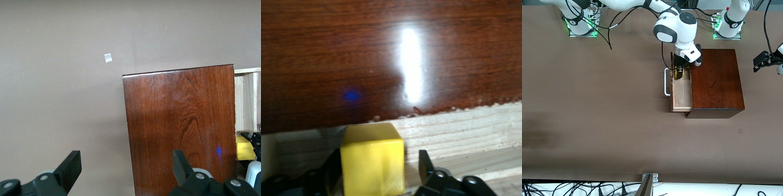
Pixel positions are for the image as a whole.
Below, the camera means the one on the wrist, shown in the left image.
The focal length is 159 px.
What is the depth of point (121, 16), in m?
0.55
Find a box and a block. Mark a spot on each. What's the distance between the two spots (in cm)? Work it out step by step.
Box: pixel (179, 131), depth: about 37.5 cm
Block: pixel (244, 148), depth: about 42.6 cm
Gap in the image plane: about 20.2 cm
Depth gap = 42.6 - 37.5 = 5.1 cm
Straight-line distance = sqrt(gap in the image plane^2 + depth gap^2) = sqrt(20.2^2 + 5.1^2) = 20.8 cm
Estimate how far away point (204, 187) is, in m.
0.09
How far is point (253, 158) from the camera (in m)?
0.43
